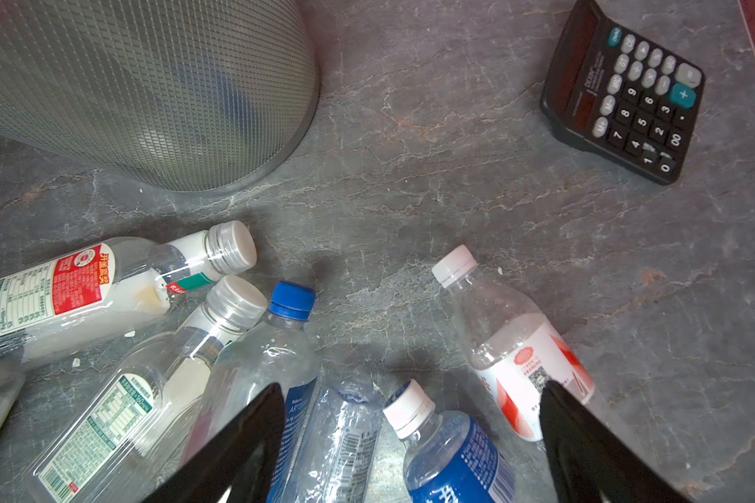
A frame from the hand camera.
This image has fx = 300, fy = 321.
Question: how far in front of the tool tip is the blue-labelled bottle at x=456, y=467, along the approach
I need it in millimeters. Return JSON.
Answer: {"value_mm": 38}

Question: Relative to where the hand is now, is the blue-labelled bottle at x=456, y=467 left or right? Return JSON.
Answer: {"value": "right"}

